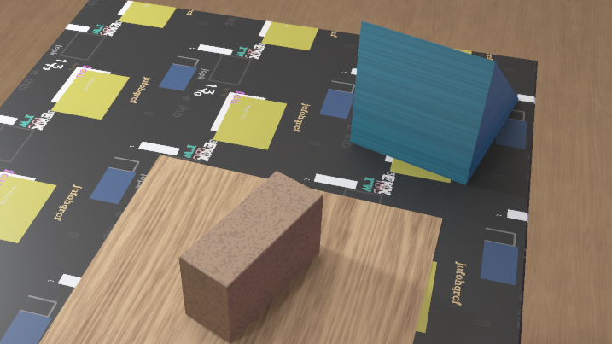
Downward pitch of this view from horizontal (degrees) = 43
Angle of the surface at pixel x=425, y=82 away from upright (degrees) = 0
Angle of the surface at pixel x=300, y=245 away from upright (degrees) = 0
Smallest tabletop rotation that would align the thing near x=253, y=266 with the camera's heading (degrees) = 34
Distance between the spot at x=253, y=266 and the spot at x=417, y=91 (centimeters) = 24.6
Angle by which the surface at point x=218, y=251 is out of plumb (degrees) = 90
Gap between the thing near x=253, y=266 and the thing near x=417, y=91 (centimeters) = 14.5
